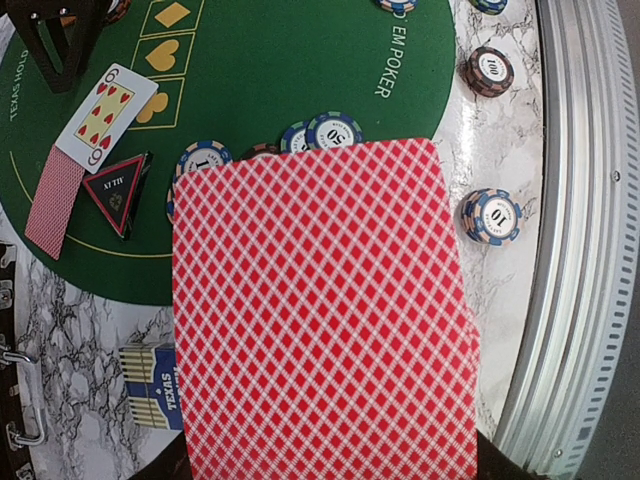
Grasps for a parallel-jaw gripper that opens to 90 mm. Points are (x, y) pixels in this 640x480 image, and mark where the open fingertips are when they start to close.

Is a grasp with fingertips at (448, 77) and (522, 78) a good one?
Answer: Yes

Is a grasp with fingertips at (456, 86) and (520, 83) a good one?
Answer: Yes

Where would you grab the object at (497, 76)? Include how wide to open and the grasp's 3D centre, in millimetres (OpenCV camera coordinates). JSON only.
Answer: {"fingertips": [[459, 49], [512, 101]], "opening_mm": 61, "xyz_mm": [130, -140, 229]}

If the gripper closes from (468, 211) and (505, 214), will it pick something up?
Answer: No

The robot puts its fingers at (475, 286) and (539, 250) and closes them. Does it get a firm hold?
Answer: No

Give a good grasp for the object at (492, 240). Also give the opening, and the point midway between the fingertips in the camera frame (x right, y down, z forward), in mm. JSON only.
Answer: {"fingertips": [[479, 176], [493, 259]], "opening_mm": 62, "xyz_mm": [118, -21, 228]}

